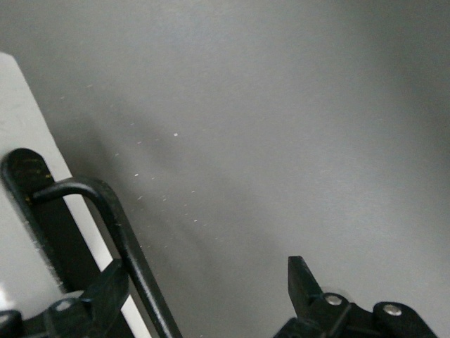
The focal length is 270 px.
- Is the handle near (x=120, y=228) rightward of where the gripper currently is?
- No
